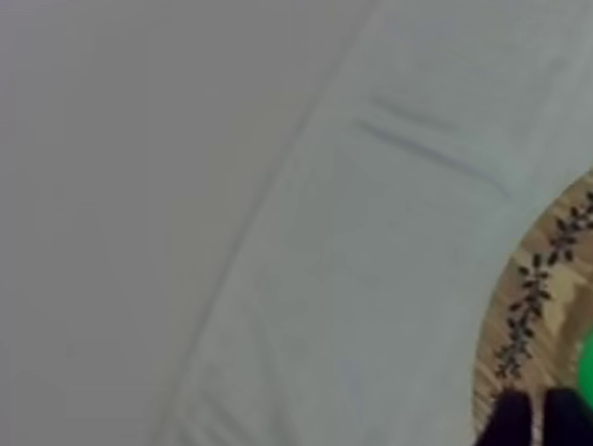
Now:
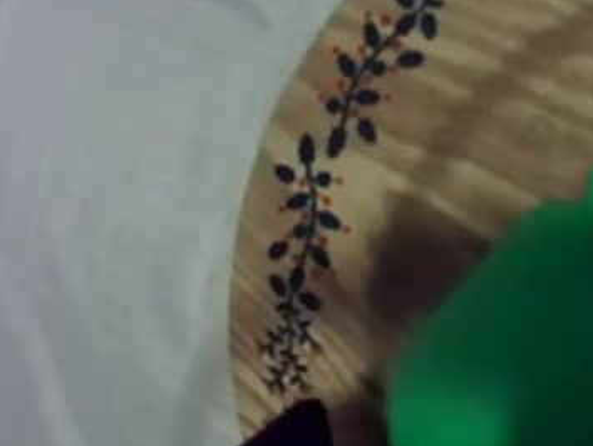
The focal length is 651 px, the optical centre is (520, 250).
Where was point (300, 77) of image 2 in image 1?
[536, 227]
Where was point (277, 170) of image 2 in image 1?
[520, 268]
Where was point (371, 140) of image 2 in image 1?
[570, 259]
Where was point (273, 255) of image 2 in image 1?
[512, 309]
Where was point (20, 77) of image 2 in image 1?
[325, 193]
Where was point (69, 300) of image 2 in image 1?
[345, 332]
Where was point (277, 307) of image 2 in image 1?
[509, 334]
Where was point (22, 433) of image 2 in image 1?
[265, 418]
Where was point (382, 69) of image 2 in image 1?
[578, 228]
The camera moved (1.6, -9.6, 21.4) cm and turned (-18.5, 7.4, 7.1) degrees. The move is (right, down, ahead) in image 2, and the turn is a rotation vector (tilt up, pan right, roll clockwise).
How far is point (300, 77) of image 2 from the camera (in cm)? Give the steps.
Same point in image 1: (536, 227)
Lens distortion: too large to triangulate
Estimated depth ≈ 19.9 cm
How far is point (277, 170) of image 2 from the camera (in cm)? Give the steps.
Same point in image 1: (520, 268)
Lens distortion: too large to triangulate
Estimated depth ≈ 20.2 cm
